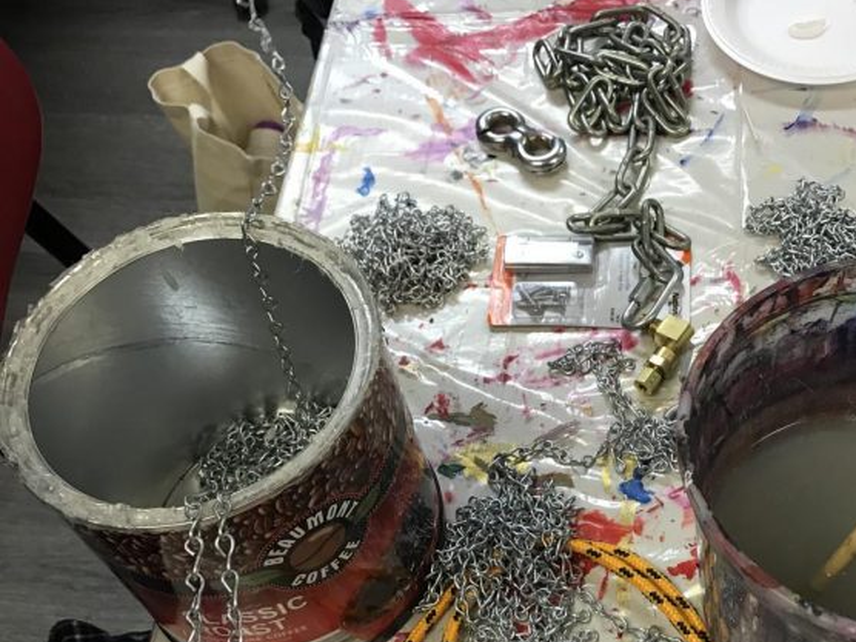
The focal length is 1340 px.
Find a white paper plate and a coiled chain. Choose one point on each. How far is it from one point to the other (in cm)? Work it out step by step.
White paper plate: pixel (819, 5), depth ≈ 90.4 cm
Coiled chain: pixel (633, 107), depth ≈ 87.2 cm
Offset in the image plane ≈ 14.9 cm
Depth offset = 90.4 − 87.2 = 3.2 cm
Total distance = √(offset in the image plane² + depth offset²) = √(14.9² + 3.2²) = 15.2 cm
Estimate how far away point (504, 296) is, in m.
0.83
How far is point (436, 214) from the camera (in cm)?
84.7
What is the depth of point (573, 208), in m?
0.86
